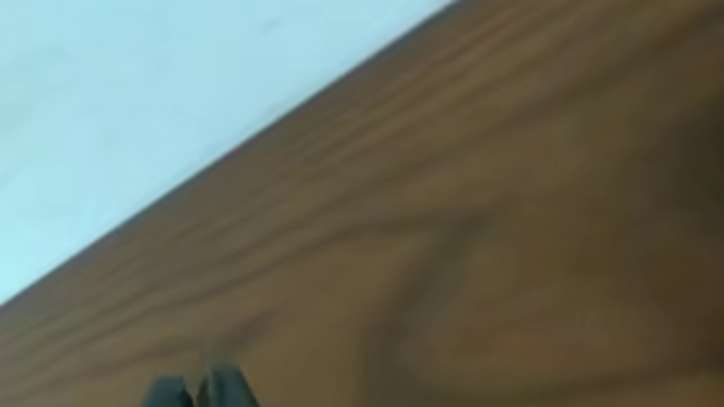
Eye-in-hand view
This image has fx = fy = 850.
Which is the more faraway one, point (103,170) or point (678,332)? It would be point (103,170).
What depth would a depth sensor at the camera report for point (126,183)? Estimated at 29.4 centimeters.
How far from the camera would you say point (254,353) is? Around 24.4 centimeters.
